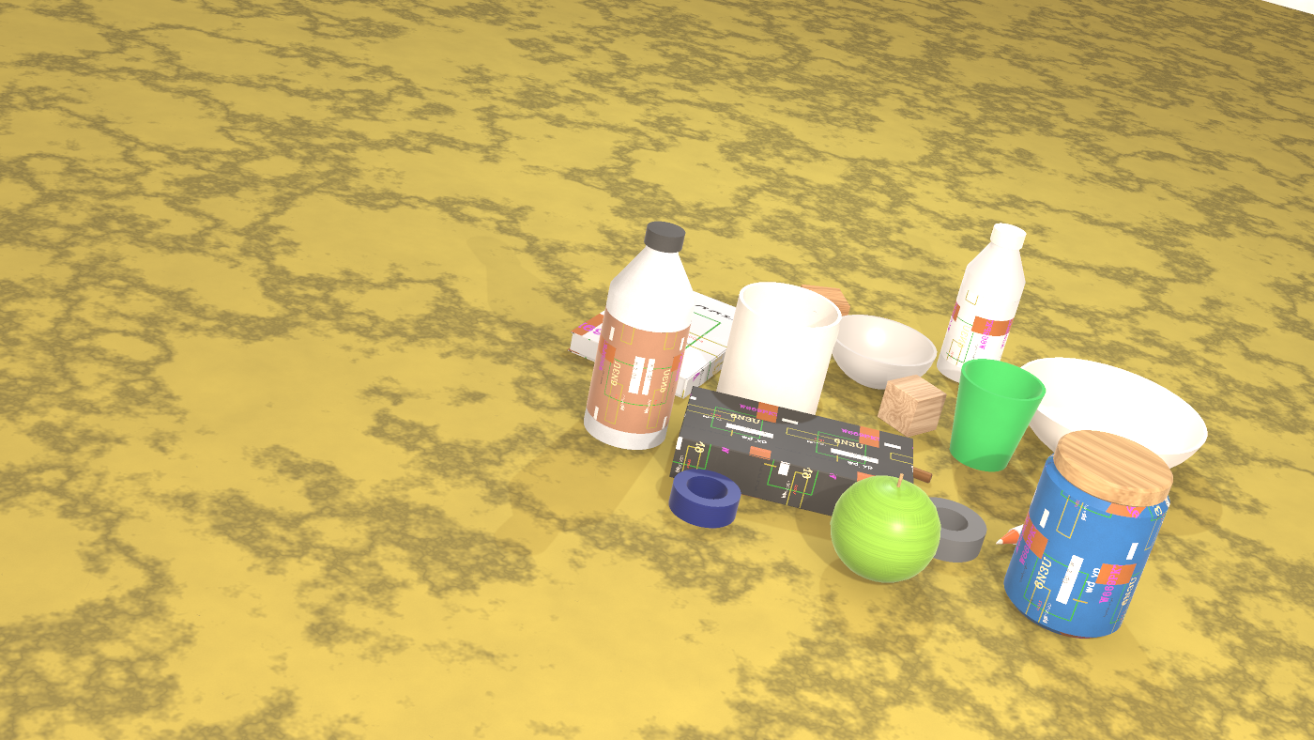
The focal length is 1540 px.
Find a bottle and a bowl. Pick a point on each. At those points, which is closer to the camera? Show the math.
Bottle: at (642, 345), depth ≈ 118.9 cm
Bowl: at (882, 347), depth ≈ 146.2 cm
Depths: 118.9 < 146.2
Answer: bottle
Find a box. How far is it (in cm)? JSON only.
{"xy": [785, 451], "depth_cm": 120.1}
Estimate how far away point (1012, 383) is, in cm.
133.3
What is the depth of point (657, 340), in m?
1.188
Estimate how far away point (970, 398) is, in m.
1.289
